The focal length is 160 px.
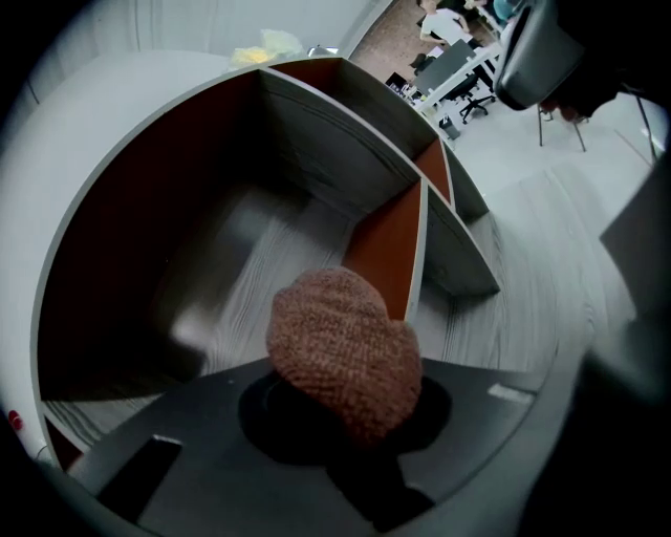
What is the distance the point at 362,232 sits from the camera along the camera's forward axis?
0.732 ft

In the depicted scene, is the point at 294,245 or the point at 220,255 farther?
the point at 294,245

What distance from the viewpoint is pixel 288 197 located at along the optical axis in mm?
215

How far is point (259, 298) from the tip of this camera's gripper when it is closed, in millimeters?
121

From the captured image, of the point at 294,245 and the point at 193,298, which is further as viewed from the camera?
the point at 294,245

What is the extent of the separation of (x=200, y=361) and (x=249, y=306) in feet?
0.287

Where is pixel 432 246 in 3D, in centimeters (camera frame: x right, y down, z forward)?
(15.8, -3.4, 24.0)

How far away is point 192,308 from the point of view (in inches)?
5.41

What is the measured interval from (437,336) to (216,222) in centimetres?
46.3

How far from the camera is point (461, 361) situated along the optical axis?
10.82 inches

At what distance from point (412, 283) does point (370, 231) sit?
11.2cm

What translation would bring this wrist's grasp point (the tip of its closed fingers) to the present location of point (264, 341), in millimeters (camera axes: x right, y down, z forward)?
(-94, 34, 58)

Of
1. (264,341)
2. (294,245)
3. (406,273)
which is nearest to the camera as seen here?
(406,273)

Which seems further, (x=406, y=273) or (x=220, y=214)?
(x=220, y=214)

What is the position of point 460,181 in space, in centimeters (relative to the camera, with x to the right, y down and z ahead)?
(33.2, -23.0, 33.1)

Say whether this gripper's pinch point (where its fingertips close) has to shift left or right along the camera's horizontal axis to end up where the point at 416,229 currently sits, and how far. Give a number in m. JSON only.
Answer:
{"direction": "right", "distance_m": 0.061}

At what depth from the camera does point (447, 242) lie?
0.718 feet

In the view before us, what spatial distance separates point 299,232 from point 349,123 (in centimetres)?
14.4

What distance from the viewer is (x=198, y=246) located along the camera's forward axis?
151 mm

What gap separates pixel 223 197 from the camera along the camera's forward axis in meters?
0.172

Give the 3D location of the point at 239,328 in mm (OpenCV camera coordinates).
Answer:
(-112, 71, 158)

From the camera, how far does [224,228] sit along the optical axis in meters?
0.168

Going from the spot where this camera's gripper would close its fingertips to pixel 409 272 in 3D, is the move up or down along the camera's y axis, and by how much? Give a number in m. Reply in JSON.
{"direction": "up", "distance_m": 0.050}

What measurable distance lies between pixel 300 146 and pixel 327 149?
0.035 m

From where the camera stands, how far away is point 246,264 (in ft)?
0.574

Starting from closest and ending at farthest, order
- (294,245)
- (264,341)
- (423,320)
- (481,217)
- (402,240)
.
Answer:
(402,240) → (264,341) → (294,245) → (423,320) → (481,217)

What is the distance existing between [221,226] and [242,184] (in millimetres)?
69
